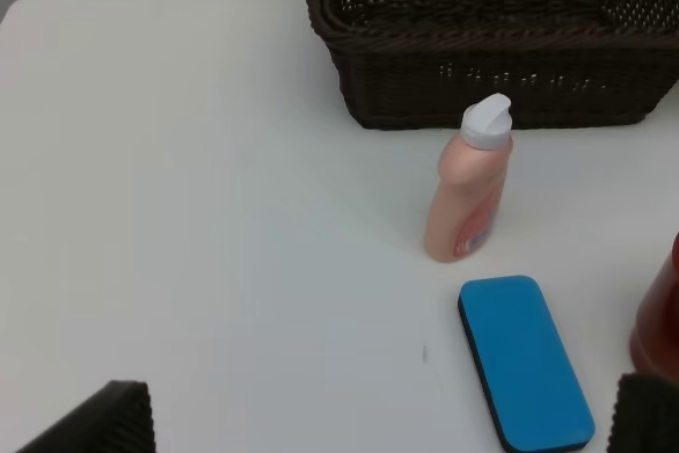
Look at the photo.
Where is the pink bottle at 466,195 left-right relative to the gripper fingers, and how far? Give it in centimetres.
right: 6.1 cm
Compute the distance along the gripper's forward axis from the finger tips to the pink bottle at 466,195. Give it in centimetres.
~29.3 cm
